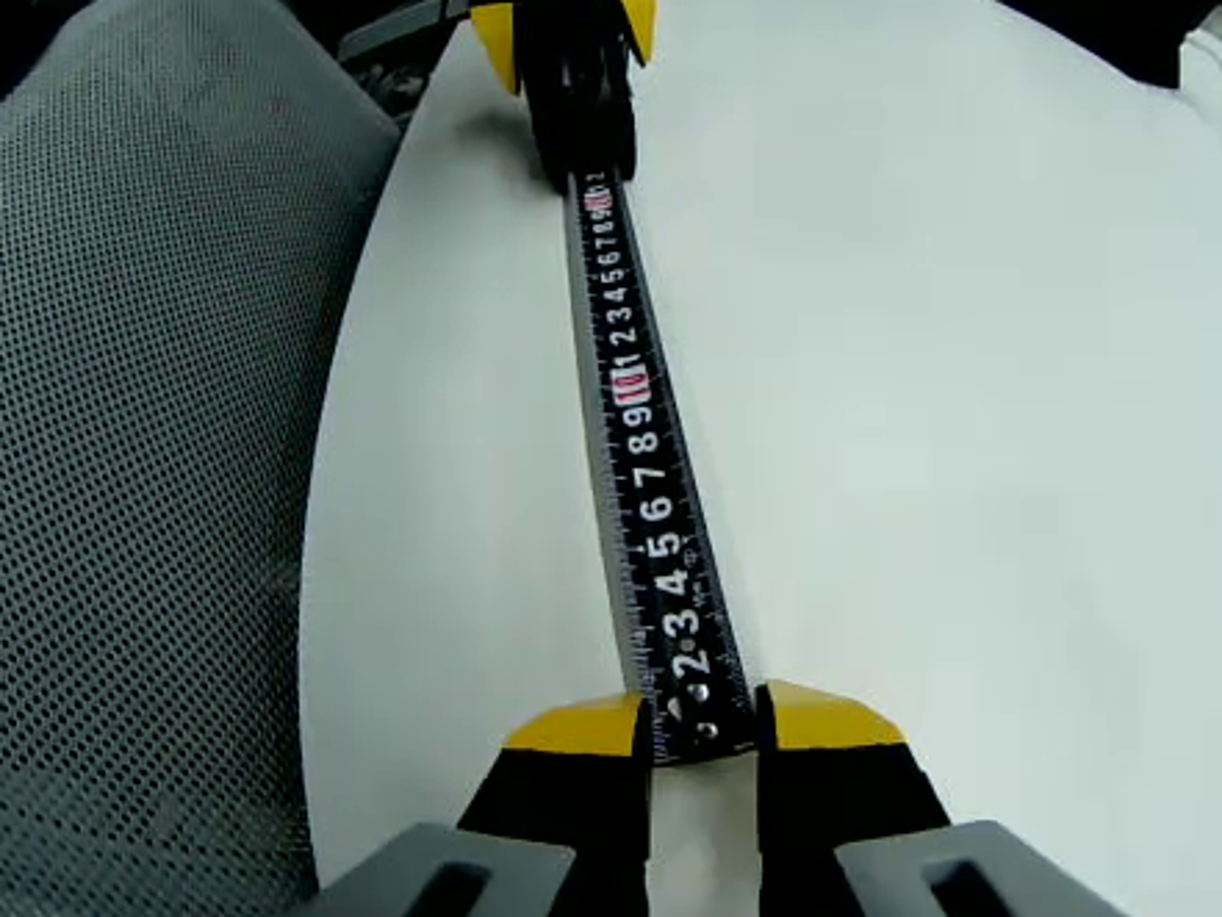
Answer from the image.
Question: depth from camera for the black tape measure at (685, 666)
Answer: 0.126 metres

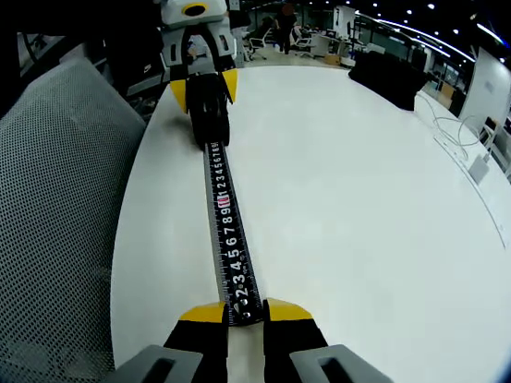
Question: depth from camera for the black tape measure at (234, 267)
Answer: 0.138 metres

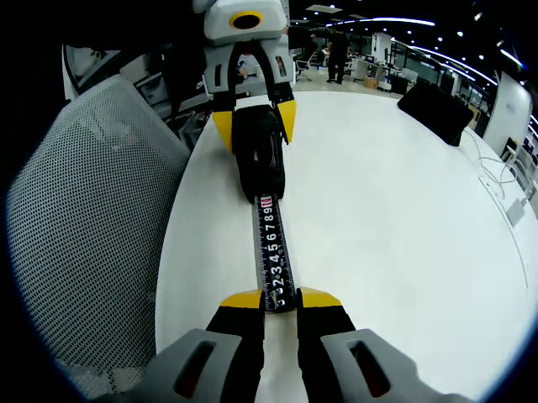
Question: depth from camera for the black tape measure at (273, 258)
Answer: 0.137 metres

